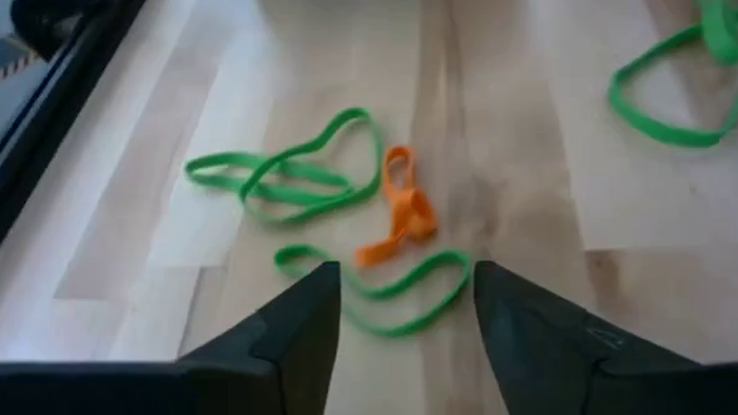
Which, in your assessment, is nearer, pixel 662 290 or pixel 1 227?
pixel 662 290

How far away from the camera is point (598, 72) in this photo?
16.5cm

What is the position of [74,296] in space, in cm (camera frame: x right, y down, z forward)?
(-12.9, 3.9, 17.7)

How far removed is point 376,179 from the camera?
0.162 metres

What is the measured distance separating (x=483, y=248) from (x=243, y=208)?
0.102 metres

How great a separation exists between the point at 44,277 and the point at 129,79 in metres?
0.133

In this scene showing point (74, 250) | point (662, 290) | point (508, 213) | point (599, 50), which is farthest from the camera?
point (74, 250)

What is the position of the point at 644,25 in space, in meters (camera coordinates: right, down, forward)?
(0.118, -0.077, 0.170)

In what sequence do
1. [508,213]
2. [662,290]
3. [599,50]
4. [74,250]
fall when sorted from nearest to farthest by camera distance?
[662,290], [508,213], [599,50], [74,250]

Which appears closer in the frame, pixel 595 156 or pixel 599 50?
pixel 595 156

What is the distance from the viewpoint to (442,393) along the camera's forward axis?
0.121 meters

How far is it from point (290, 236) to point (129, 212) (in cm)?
9.0

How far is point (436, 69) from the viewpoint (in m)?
0.190

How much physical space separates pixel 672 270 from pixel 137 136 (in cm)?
25.0

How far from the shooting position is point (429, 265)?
0.141m

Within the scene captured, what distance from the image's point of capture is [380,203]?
16.0cm

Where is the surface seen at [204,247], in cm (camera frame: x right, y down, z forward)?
(-7.0, 1.7, 17.2)

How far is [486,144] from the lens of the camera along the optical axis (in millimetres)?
161

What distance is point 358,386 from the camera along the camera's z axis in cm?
12.8

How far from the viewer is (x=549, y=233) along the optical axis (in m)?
0.136

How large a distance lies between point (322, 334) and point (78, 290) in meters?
0.153

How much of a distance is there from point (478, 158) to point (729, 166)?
0.081 m

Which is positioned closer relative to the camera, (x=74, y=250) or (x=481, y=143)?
(x=481, y=143)
